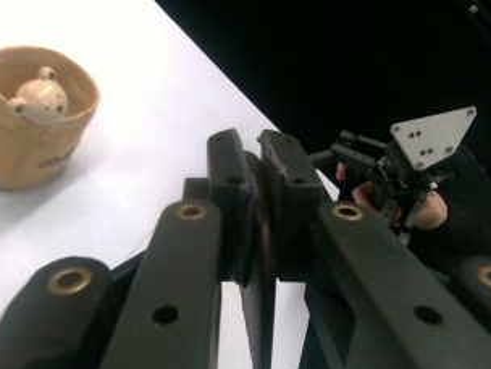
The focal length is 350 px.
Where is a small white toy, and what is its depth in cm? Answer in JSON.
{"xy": [41, 99], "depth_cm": 20.2}
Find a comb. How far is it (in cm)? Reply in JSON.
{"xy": [260, 235], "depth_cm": 9.1}
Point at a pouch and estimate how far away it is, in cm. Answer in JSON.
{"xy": [18, 128], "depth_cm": 22.1}
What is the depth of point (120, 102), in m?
0.393
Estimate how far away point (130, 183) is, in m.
0.341
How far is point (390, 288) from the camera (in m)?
0.059
